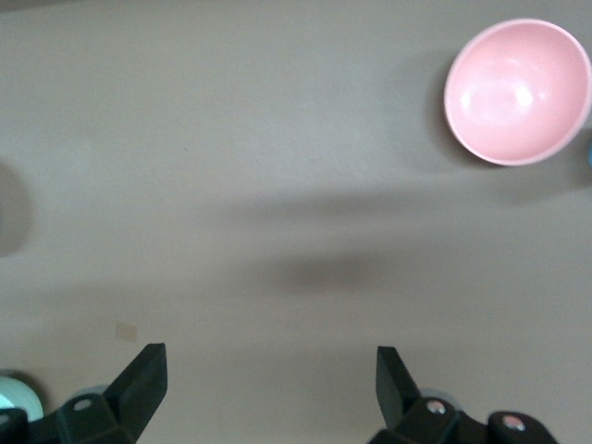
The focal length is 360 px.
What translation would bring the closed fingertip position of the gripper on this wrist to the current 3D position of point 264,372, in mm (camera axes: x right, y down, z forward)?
(-35, 139, 312)

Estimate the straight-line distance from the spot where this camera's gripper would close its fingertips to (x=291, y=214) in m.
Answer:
0.286

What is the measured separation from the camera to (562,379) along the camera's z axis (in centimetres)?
44.1

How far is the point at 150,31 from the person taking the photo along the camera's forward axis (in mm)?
423

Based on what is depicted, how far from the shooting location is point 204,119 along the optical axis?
0.433 meters

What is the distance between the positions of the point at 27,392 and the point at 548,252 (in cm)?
70.6

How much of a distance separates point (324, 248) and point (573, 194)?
0.294 meters

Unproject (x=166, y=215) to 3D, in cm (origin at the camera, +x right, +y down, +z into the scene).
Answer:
(-16.9, -1.1, 45.6)

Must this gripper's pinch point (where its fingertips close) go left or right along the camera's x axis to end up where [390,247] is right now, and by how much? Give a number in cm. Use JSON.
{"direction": "right", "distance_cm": 12.3}

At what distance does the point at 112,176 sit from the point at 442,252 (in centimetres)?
42.3

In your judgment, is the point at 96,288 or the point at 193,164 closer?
the point at 193,164

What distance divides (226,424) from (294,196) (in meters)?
0.331

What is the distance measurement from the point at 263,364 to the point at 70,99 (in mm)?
420

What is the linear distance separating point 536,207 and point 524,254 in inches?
2.25

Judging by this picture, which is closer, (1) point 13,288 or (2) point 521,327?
(2) point 521,327

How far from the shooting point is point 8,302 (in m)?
0.496

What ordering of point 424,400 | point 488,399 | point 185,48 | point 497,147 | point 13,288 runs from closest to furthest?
point 424,400 → point 497,147 → point 185,48 → point 488,399 → point 13,288

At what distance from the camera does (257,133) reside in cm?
43.0

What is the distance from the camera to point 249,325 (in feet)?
1.534

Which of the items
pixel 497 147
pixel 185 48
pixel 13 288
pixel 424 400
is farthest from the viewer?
pixel 13 288

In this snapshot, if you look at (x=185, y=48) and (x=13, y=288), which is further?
(x=13, y=288)

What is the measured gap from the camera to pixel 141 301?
0.477 metres

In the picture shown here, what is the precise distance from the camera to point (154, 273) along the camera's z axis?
1.540ft

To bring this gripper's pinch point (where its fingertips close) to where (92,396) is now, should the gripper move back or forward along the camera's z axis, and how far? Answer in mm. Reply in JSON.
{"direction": "back", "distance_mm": 55}

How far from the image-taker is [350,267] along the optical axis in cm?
44.4

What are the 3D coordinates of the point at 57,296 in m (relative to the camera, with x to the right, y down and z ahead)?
(-0.331, 0.101, 0.488)

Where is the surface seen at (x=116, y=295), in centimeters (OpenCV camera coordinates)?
(-24.6, 9.7, 47.9)
